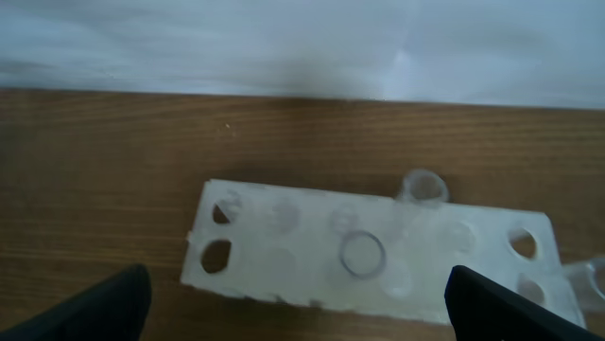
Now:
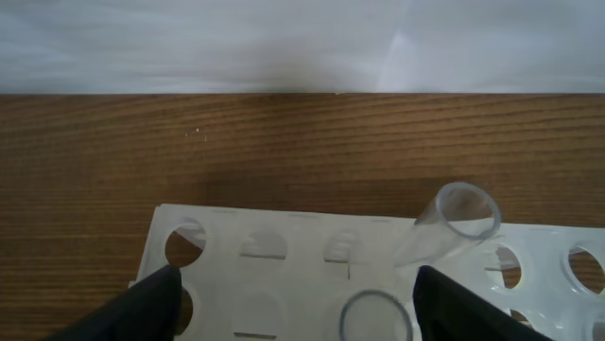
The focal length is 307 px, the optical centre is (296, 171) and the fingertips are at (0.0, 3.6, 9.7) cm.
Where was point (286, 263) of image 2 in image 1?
[301, 226]
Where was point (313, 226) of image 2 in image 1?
[321, 202]
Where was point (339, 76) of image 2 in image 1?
[350, 85]
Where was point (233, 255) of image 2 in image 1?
[262, 219]
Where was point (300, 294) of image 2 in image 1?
[309, 249]
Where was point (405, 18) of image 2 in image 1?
[406, 40]
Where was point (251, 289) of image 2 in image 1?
[275, 243]
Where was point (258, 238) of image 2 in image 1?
[281, 208]
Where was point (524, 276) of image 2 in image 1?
[475, 244]
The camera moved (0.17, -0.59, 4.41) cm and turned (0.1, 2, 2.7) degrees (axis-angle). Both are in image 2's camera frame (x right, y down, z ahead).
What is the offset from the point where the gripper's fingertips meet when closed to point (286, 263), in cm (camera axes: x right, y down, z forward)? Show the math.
Same point in image 1: (301, 226)
Lens distortion: small
Corrected for the turn = (301, 226) rotated by (-0.1, -2, -2.7) degrees = (293, 227)
Disparity in y = 227 - 263 = -36 px
Pixels from centre = 227 - 171 = 56 px
Depth = (focal length * move down - pixels from centre * move ahead) / disparity = (307 * (-0.59) - 56 * 4.41) / (-36) = (-181.13 - 246.96) / (-36) = -428.09 / (-36) = 11.9 cm
Right of the camera = (x - centre x) * depth / focal length = (286 - 296) * 11.9 / 307 = -0.4 cm
Down from the camera = (y - centre y) * depth / focal length = (263 - 171) * 11.9 / 307 = 3.6 cm
Offset = (right, down, depth) - fingertips = (-0.4, 3.6, 11.9) - (0.0, 3.6, 9.7) = (-0.4, 0.0, 2.2) cm
Between the fingers? no
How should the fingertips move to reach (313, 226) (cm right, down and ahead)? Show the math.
Same point in image 1: (321, 202)
Lens distortion: small
Corrected for the turn = (321, 202) rotated by (-0.1, -2, -2.7) degrees = (312, 202)
Disparity in y = 202 - 226 = -24 px
Pixels from centre = 202 - 171 = 31 px
Depth = (focal length * move down - pixels from centre * move ahead) / disparity = (307 * (-0.59) - 31 * 4.41) / (-24) = (-181.13 - 136.71) / (-24) = -317.84 / (-24) = 13.2 cm
Right of the camera = (x - centre x) * depth / focal length = (313 - 296) * 13.2 / 307 = 0.7 cm
Down from the camera = (y - centre y) * depth / focal length = (226 - 171) * 13.2 / 307 = 2.4 cm
Offset = (right, down, depth) - fingertips = (0.7, 2.4, 13.2) - (0.0, 3.6, 9.7) = (0.7, -1.2, 3.5) cm
Between the fingers? no
